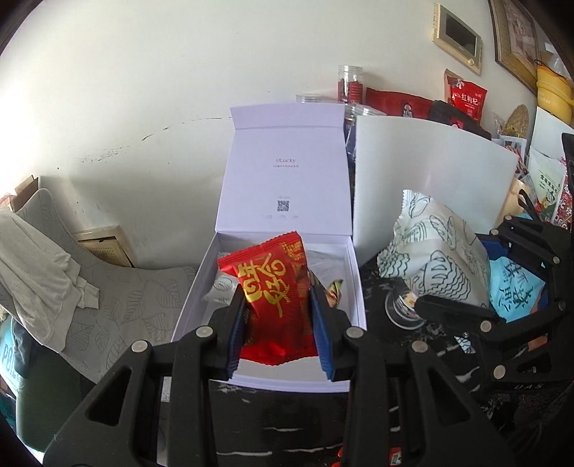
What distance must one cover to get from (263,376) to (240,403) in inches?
1.88

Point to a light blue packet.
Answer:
(517, 287)

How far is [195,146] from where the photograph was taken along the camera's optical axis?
519 mm

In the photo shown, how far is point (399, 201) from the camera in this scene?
31.0 centimetres

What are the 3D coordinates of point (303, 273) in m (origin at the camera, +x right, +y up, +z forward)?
(0.013, -0.024, 0.120)

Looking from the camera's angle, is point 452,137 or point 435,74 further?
point 435,74

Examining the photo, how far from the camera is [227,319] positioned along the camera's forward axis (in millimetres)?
86

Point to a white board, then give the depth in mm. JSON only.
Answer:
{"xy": [430, 179], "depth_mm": 296}

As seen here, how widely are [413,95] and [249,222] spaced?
0.554 meters

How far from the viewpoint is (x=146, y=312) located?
0.595 m

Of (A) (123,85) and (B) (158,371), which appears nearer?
(B) (158,371)

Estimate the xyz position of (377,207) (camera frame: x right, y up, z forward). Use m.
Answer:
(0.142, 0.033, 0.299)

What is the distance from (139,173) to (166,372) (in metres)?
0.648

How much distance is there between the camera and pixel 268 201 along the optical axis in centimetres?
36.5

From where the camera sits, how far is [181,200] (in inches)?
24.32

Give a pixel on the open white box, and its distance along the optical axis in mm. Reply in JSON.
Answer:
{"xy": [354, 281], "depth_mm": 293}

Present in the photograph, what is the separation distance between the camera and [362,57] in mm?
388

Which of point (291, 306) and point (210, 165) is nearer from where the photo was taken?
point (291, 306)

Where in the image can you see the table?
(287,423)

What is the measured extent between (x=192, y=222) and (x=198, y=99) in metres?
0.383

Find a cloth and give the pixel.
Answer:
[53,259]

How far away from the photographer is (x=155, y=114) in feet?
1.459
